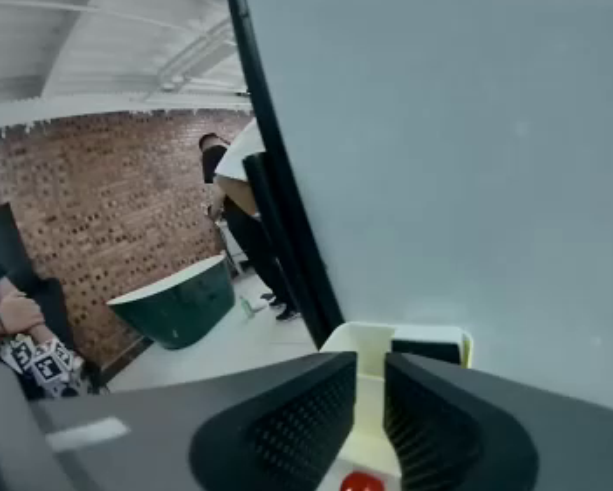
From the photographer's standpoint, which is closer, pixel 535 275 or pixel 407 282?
pixel 535 275

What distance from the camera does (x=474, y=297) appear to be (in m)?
0.155

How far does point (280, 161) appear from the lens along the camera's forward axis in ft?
0.654

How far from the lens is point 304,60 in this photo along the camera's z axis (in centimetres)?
15.4

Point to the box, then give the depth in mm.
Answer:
[358, 339], 228 mm

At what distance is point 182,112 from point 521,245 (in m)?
4.819

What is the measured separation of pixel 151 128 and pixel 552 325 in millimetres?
4520

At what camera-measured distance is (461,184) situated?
0.430 feet

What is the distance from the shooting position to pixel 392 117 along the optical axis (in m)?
0.139

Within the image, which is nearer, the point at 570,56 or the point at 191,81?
the point at 570,56

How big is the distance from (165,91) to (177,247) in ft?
7.574

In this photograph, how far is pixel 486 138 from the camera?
112 mm

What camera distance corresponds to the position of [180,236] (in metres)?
3.745

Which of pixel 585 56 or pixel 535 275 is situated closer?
pixel 585 56

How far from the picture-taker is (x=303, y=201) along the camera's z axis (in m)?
0.204

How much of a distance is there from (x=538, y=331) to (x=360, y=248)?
0.469 feet

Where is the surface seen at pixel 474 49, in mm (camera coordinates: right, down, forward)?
(81, -101, 96)

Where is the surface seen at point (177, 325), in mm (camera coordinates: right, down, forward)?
(-1321, 809, 2625)
